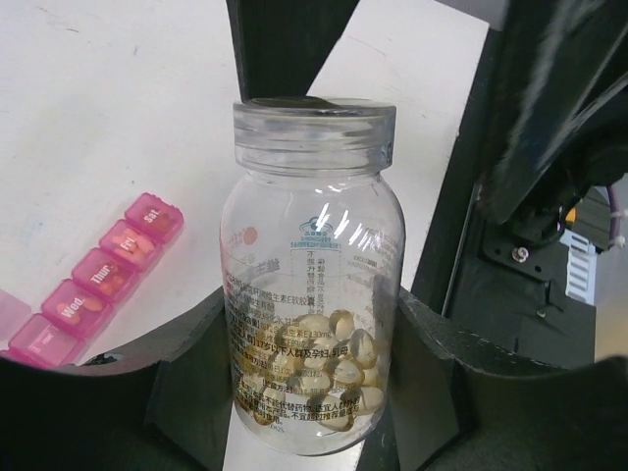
camera-to-pixel (550, 441) distance - 1.8 in
camera-to-pixel (26, 96) distance - 13.9 in
camera-to-pixel (407, 53) distance - 18.1 in
camera-to-pixel (507, 164) distance - 3.0 in
camera-to-pixel (179, 33) distance - 16.3 in
